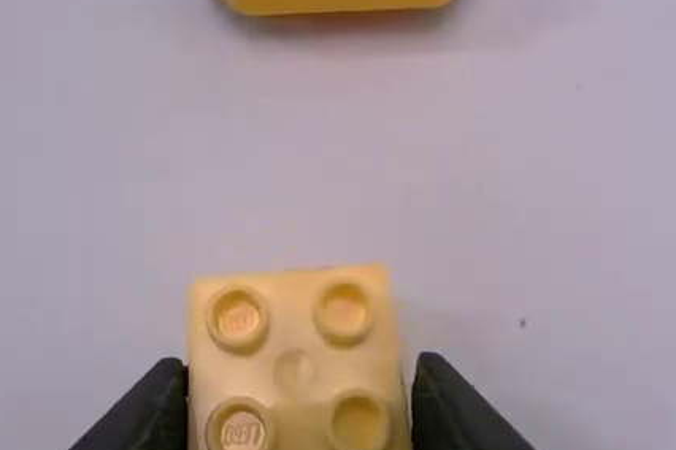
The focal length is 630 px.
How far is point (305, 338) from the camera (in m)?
0.09
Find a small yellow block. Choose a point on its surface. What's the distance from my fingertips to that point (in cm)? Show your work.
Where the fingertips would meet: pixel (303, 392), depth: about 9.5 cm
Small yellow block: pixel (294, 387), depth: about 8.9 cm
Forward = object depth - fingertip depth = 8.9 - 9.5 = -0.6 cm
Right of the fingertips: about -0.1 cm
Down from the fingertips: about -0.3 cm
Straight-line distance = sqrt(forward^2 + right^2 + down^2) = sqrt((-0.6)^2 + (-0.1)^2 + (-0.3)^2) = 0.7 cm
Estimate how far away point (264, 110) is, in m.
0.14
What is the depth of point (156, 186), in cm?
12.7
